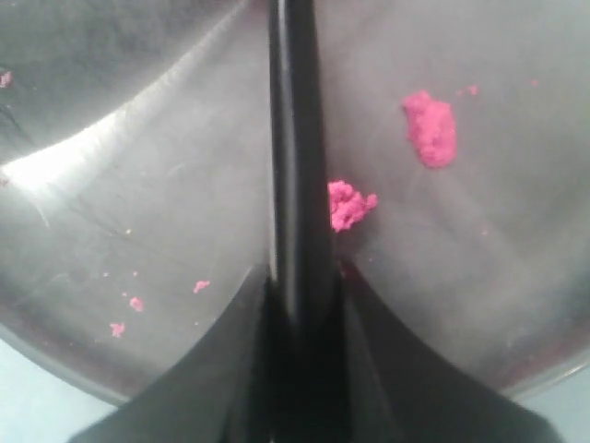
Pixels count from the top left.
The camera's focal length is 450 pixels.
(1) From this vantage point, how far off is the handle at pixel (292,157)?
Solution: Depth: 4.6 in.
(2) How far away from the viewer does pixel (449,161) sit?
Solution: 5.2 in from the camera.
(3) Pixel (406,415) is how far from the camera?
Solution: Depth: 2.4 in.
